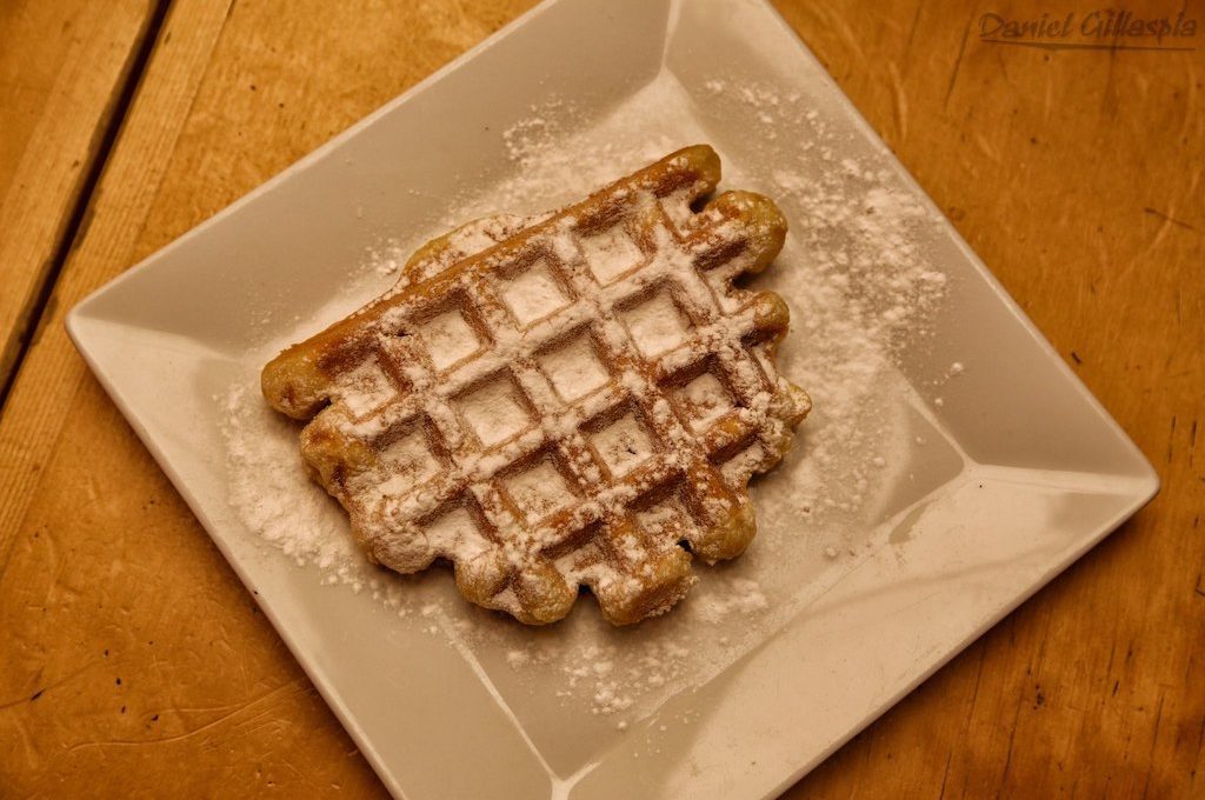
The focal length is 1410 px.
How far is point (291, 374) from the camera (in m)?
0.378
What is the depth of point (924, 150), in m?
0.423
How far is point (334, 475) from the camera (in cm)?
37.9
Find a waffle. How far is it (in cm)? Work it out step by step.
Position in the image: (560, 397)
Opposite edges: (334, 493), (783, 305)
Size in the image = √((783 - 334)² + (493 - 305)²) = 487 px
Physical size ≈ 13.3 cm
Depth = focal length × physical size / size in the image = 1410 × 13.3 / 487 = 38.5 cm
